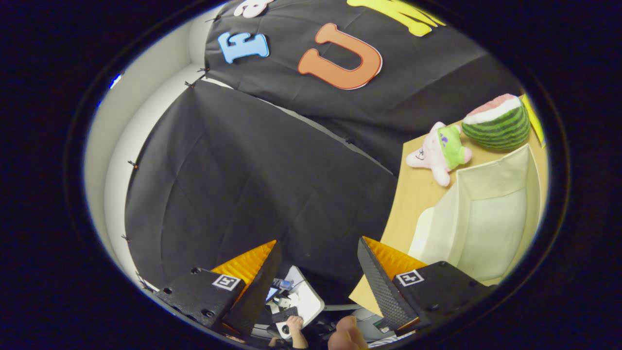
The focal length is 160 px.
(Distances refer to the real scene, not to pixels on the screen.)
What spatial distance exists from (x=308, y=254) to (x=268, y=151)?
2.253 ft

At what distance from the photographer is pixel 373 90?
0.50 metres

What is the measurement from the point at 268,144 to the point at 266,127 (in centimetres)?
11.4

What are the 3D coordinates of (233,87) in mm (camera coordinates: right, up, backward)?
(-511, 640, -711)

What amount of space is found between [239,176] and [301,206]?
37.1cm

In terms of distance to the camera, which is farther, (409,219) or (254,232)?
(254,232)

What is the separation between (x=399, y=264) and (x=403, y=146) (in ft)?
2.62

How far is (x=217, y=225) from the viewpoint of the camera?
2.174 feet

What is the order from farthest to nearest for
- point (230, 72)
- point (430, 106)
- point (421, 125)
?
point (230, 72) → point (421, 125) → point (430, 106)

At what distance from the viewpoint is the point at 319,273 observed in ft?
2.60

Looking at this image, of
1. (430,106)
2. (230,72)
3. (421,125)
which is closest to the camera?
(430,106)

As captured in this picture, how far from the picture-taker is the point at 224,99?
0.70 metres

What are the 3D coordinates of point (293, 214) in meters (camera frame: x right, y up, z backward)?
(-0.114, -0.226, -0.794)

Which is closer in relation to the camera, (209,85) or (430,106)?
(430,106)

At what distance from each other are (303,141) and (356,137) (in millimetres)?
292

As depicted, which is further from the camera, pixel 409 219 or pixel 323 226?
pixel 323 226

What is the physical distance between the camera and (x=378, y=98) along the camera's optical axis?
52.8 cm

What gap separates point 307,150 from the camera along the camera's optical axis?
813 millimetres

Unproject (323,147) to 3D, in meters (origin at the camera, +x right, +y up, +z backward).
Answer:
(0.042, 0.185, -0.832)

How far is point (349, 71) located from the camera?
1.503ft

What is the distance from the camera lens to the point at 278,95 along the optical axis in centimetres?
70.7

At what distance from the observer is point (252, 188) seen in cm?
74.7

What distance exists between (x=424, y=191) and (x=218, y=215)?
36.35 inches
